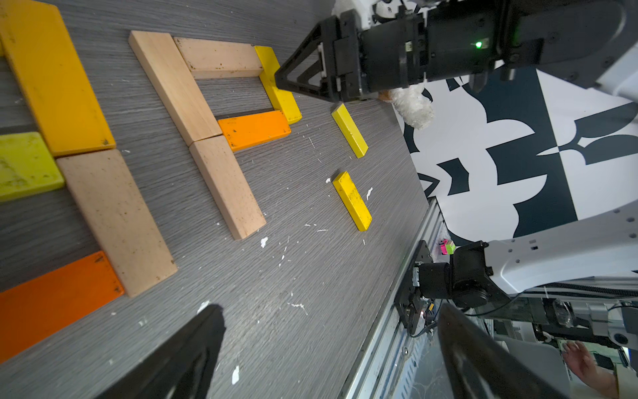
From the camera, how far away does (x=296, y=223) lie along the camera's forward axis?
27.2 cm

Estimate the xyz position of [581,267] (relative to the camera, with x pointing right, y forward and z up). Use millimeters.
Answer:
(330, 284, -90)

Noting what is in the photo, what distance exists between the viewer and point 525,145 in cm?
54.4

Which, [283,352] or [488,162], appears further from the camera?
[488,162]

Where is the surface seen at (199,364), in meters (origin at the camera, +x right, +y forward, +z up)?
(-0.046, 0.082, -0.060)

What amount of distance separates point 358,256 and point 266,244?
16.5 cm

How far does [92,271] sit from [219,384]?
4.76 inches

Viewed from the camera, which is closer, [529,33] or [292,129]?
[529,33]

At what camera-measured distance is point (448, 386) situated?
1.505 feet

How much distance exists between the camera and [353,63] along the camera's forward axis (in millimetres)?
198

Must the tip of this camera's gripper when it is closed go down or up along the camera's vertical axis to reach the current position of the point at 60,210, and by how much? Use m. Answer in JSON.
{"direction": "up", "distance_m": 0.040}

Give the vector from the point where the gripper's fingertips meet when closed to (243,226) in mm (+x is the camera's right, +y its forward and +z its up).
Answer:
(-75, 110, 21)

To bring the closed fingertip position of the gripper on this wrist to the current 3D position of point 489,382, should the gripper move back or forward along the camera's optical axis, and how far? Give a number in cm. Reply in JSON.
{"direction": "back", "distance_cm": 2.9}

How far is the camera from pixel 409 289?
0.425 m

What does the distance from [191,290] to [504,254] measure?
41.3 cm

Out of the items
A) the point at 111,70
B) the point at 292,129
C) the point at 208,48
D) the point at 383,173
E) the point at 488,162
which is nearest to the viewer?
the point at 111,70

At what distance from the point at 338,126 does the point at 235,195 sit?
0.785ft

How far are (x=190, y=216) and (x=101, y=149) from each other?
7.0cm

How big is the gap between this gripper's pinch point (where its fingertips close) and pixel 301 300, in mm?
171

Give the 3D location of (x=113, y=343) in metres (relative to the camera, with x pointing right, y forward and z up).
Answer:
(-0.133, 0.140, -0.089)

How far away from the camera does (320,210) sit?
0.308 metres

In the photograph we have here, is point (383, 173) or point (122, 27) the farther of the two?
point (383, 173)

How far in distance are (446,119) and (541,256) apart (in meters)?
0.413

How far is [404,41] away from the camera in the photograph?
19.4 cm

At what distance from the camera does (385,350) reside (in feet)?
1.118

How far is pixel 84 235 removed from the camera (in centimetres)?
14.1

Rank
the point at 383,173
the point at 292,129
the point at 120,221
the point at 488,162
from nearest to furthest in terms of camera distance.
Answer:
the point at 120,221 < the point at 292,129 < the point at 383,173 < the point at 488,162
